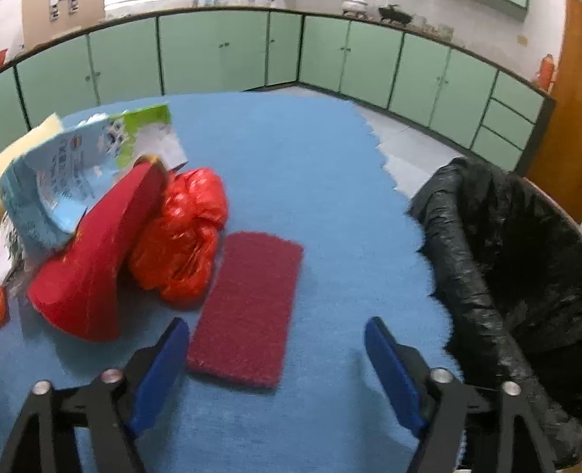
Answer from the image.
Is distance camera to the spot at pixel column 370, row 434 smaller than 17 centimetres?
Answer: Yes
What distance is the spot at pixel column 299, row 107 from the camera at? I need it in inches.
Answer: 14.1 inches
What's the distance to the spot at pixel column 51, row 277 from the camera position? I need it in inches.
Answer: 3.0 inches
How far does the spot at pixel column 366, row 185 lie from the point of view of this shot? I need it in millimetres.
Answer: 224 millimetres
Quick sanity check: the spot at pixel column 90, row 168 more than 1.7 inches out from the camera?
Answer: Yes
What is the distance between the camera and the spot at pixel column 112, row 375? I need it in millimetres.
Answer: 61 millimetres
